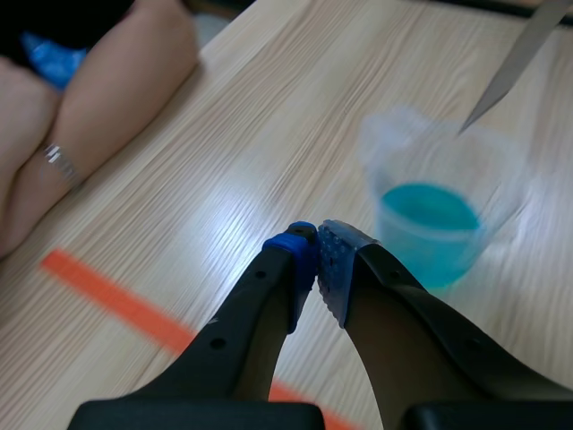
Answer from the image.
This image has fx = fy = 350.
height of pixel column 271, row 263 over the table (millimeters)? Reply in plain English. It's 177mm up.
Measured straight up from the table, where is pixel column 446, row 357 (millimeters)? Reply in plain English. Its height is 193mm.
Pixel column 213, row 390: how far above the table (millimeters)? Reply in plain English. Its height is 199mm.
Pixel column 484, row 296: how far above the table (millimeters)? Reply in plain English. It's 0mm up.
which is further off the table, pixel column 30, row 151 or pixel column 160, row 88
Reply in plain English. It's pixel column 30, row 151.
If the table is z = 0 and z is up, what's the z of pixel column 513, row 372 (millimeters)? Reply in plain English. Its height is 195mm.
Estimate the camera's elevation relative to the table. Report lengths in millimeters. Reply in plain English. The camera is at 256mm.
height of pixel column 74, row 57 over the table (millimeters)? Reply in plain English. It's 57mm up.
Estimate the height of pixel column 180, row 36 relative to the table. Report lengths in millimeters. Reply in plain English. Its height is 50mm.
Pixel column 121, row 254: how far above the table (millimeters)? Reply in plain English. Its height is 0mm.
